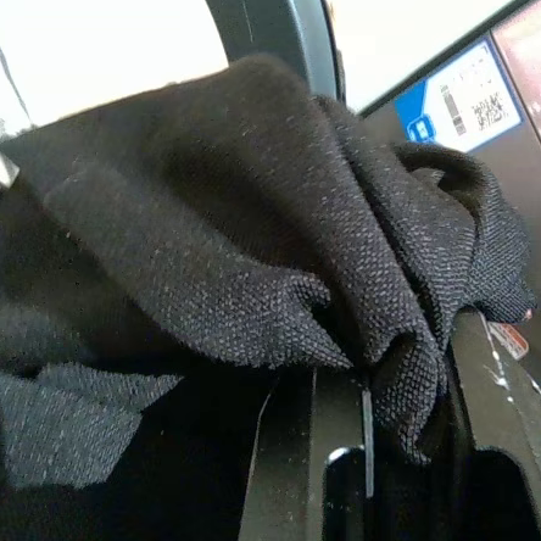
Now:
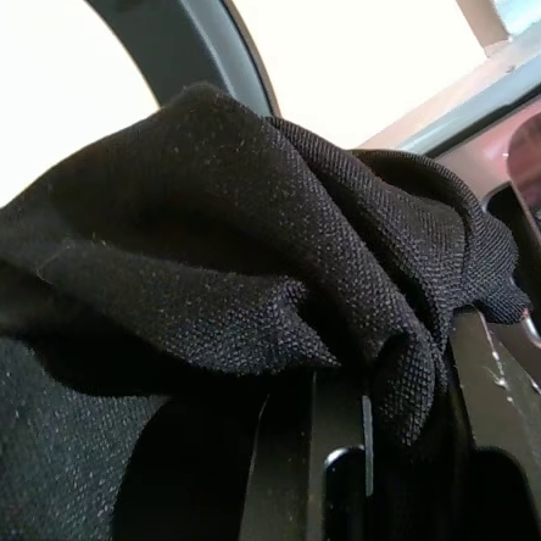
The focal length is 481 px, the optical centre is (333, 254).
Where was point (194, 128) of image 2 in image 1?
moved
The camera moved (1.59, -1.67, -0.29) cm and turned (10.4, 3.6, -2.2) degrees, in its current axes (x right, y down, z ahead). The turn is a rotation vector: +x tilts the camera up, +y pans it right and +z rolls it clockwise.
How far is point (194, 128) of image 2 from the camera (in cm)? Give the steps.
In image 1: it moved, so can't triangulate
Depth ~ 8.5 cm
